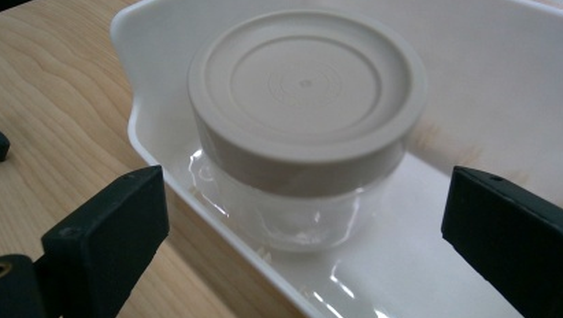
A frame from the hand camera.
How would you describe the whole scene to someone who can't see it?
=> A glossy white tray with raised sides rests on a light wood-grain surface. Inside it is a round see-through container topped with a pale grey lid. Two dark gripper fingers reach in from the left and right edges, and a bit of a small black object shows at the far left.
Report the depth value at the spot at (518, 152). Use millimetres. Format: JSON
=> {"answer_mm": 153}
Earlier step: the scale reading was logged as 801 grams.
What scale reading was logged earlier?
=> The logged scale reading was 801 grams.
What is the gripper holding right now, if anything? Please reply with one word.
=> Nothing
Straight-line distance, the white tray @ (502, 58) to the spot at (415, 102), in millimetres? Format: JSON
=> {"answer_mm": 83}
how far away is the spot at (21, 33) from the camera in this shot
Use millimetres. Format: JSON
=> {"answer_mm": 270}
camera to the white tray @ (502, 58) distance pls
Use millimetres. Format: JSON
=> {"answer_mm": 137}
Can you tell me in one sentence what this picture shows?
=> A round, clear container with a pale grey lid sits in a white tray on a wooden surface, with dark gripper fingers at either side of the view.
